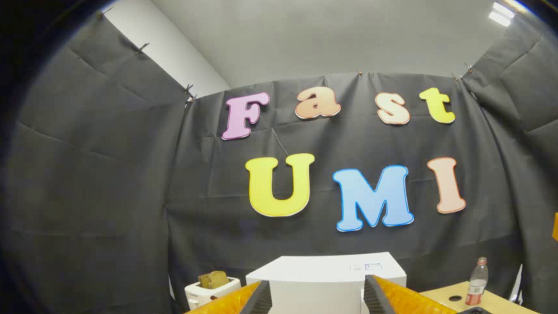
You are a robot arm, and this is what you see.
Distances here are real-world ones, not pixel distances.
> How far are the spot at (454,277) and the spot at (261,90) from each other?
67.1 in
> Do you think the spot at (261,90) or the microwave oven at (322,296) is closer to the camera?
the microwave oven at (322,296)
> Estimate the camera's range to the spot at (371,170).
35.8 in
